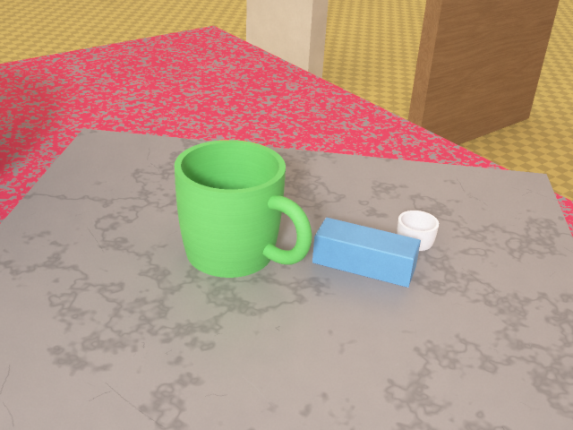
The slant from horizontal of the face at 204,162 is 89°.
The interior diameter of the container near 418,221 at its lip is 1.1 in.
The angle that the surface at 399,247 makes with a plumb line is 90°.
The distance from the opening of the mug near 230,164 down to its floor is 2.8 in.
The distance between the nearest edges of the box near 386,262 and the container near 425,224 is 0.8 in.
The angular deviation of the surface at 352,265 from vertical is 0°.
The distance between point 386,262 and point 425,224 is 3.0 in.
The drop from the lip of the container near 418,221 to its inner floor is 0.5 in.
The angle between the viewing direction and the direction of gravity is 58°.
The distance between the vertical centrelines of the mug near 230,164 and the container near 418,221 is 5.7 in.
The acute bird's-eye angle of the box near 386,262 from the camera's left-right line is 20°.
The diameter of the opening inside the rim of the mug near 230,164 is 2.6 in.
